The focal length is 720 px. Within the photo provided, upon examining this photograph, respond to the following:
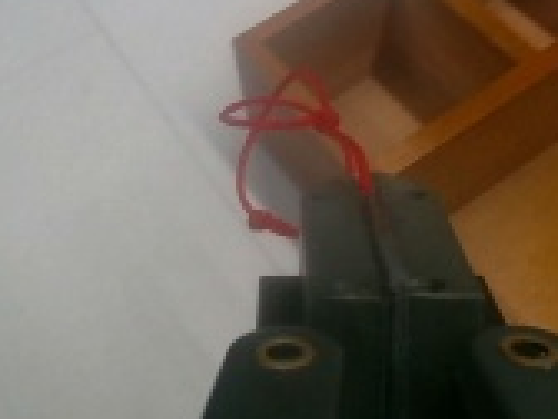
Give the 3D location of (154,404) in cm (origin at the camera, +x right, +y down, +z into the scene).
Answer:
(-3.7, 5.8, 21.7)

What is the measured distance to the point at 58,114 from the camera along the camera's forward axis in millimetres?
278

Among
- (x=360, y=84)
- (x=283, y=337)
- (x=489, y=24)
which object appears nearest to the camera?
(x=283, y=337)

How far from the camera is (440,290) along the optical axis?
0.08 metres

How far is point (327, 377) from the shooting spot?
0.07m

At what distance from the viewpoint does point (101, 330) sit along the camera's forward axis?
23.1 centimetres

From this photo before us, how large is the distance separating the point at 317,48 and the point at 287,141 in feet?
0.10

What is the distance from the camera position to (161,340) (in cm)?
22.7

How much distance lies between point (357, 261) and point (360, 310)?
0.01 m

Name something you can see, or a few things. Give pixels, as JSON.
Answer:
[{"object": "thin looped red string", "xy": [323, 121]}]

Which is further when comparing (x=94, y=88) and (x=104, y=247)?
(x=94, y=88)

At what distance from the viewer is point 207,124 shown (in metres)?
0.27

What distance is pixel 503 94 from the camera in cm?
19.6

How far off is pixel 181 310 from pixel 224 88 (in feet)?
0.30

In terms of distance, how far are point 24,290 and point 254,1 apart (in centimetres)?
14.7

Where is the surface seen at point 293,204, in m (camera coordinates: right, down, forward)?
(0.005, -0.002, 0.247)

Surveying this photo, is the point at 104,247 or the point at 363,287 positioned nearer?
the point at 363,287

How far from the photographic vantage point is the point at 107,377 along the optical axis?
0.731 feet
